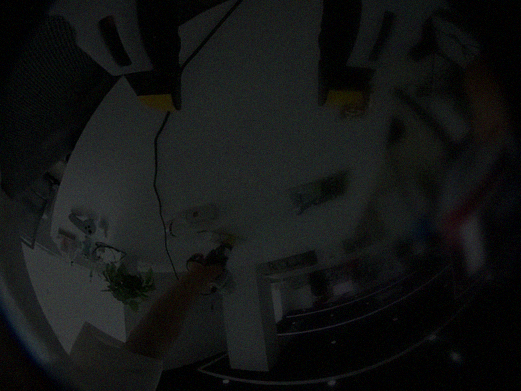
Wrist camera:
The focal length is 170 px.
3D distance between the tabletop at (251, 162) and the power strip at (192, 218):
21.5 centimeters
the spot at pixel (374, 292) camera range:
396.9 centimeters
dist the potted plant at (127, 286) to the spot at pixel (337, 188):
119.0 centimeters
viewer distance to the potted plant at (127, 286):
69.9 centimeters
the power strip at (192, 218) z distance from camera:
40.0 centimeters
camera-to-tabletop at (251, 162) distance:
30.0 centimeters
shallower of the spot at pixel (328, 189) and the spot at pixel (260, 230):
the spot at pixel (328, 189)
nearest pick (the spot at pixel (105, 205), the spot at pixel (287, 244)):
the spot at pixel (105, 205)
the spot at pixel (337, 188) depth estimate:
40.8 centimeters
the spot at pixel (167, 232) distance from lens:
45.3 centimeters
